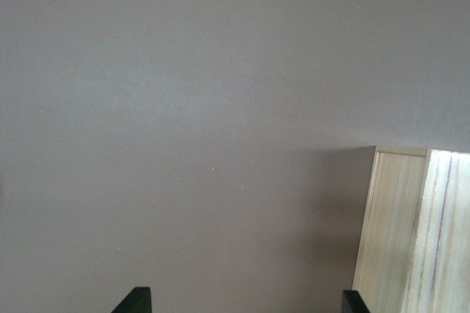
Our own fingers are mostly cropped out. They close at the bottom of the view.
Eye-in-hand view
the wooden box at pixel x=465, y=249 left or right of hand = right
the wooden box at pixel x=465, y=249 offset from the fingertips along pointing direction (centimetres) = 27
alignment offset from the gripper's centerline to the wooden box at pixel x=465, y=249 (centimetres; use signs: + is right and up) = [28, -5]
